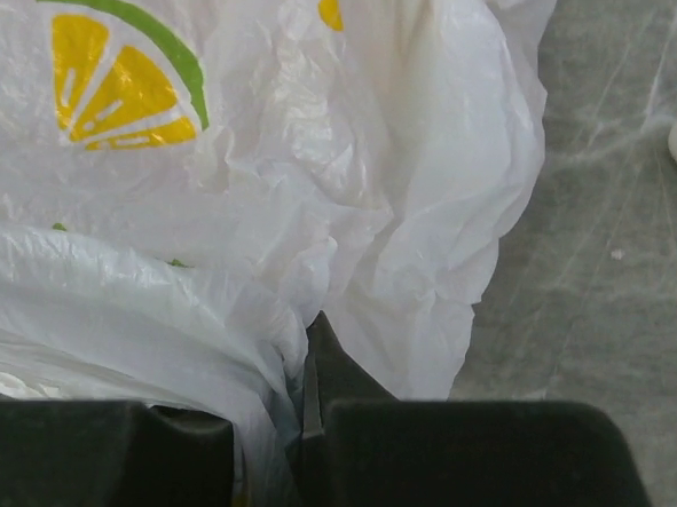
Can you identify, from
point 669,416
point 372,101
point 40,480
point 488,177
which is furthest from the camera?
point 669,416

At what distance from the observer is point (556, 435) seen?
0.106ft

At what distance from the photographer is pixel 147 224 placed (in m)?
0.208

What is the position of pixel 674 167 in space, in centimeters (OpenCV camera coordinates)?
(17.3, -4.4, 26.3)

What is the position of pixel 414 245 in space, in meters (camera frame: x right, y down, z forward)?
(0.026, -0.003, 0.173)

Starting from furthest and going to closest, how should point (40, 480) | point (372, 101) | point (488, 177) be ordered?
point (372, 101), point (488, 177), point (40, 480)

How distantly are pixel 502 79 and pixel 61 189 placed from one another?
0.620ft

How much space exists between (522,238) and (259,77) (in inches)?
6.12

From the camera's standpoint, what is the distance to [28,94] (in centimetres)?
22.7

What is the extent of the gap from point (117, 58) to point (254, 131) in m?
0.076

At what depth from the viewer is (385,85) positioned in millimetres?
205

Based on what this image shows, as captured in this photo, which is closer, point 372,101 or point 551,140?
point 372,101

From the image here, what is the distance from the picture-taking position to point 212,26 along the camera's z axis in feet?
0.733

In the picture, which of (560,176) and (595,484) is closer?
(595,484)

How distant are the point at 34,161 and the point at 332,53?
14.3 centimetres

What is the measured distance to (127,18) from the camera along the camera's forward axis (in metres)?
0.224

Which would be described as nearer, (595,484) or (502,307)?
(595,484)

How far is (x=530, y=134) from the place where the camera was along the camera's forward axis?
18.1cm

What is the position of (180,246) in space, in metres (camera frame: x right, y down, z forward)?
(-0.065, -0.003, 0.202)

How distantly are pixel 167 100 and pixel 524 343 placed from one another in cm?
20.9

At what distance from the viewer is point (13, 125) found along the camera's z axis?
0.225m

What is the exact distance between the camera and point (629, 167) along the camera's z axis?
264mm

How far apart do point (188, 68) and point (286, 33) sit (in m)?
0.047
